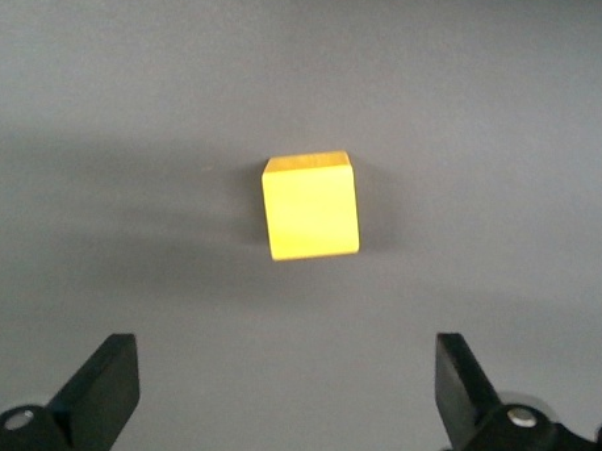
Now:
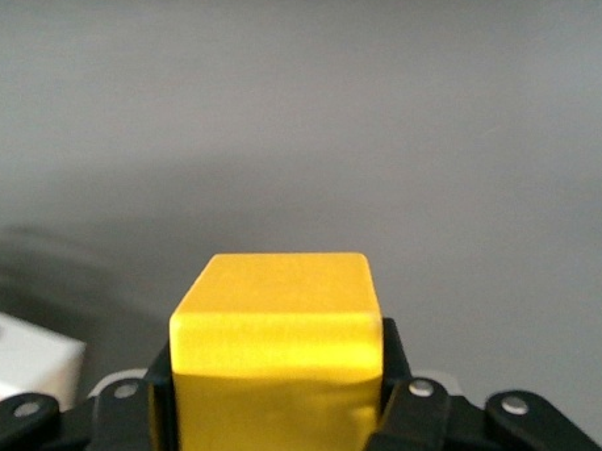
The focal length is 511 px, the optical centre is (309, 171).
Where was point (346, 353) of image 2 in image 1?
moved
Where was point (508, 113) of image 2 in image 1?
[227, 153]
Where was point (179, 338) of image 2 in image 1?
moved
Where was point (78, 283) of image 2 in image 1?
out of view
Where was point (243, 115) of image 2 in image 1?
out of view
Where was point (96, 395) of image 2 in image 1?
on the gripper
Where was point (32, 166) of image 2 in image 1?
out of view
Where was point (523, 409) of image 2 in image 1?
on the gripper
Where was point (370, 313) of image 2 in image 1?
moved
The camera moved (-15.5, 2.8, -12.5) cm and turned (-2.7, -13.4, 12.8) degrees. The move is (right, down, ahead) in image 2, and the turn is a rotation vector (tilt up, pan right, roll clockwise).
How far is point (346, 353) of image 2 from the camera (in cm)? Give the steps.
In image 1: it moved, so can't triangulate
Estimated depth ≈ 11.5 cm
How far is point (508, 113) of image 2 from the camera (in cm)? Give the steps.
In image 1: (227, 153)
Lens distortion: small
Corrected for the turn = (227, 153) rotated by (2.7, 13.4, -12.8) degrees = (342, 134)
Shift in x = 342 − 508 = -166 px
Pixels from centre = 342 − 309 = 33 px
Depth = (focal length × move right − pixels from centre × move ahead) ÷ shift = (511 × (-15.5) − 33 × (-12.5)) ÷ (-166) = (-7920.5 − (-412.5)) ÷ (-166) = -7508 ÷ (-166) = 45.2 cm
